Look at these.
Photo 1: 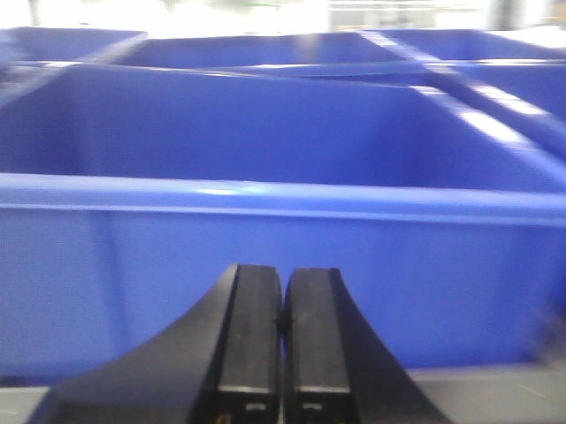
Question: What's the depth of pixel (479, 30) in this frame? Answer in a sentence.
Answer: From the look of it, pixel (479, 30) is 46.7 inches from the camera.

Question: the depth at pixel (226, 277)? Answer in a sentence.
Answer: Pixel (226, 277) appears at a camera distance of 4.3 inches.

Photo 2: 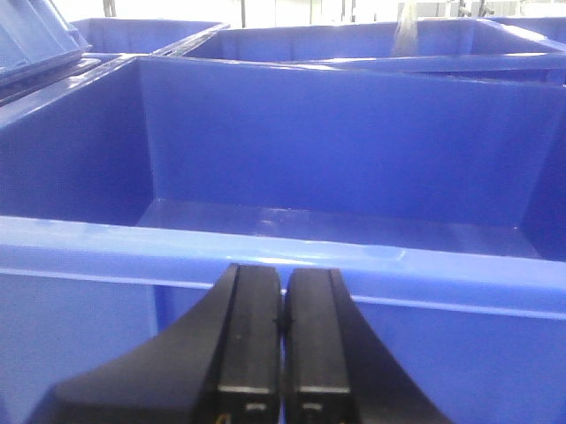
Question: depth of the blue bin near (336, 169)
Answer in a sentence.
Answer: From where the picture was taken, the blue bin near (336, 169) is about 19.1 inches away.

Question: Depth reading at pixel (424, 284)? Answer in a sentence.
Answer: Measured from the camera, pixel (424, 284) is 5.9 inches away.

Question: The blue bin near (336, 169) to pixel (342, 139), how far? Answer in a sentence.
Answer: As the crow flies, the blue bin near (336, 169) to pixel (342, 139) is 1.4 inches.

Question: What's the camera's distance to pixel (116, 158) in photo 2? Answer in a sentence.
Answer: Measured from the camera, pixel (116, 158) in photo 2 is 17.4 inches away.

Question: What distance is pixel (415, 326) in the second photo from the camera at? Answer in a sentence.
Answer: From the look of it, pixel (415, 326) in the second photo is 6.2 inches from the camera.

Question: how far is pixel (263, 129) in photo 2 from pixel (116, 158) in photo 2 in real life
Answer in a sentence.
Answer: The direct distance between pixel (116, 158) in photo 2 and pixel (263, 129) in photo 2 works out to 6.2 inches.

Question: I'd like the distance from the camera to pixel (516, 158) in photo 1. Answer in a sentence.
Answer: Relative to the camera, pixel (516, 158) in photo 1 sits at a depth of 14.5 inches.

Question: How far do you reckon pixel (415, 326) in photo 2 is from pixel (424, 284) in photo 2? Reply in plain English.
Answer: Straight-line distance, pixel (415, 326) in photo 2 to pixel (424, 284) in photo 2: 0.7 inches.

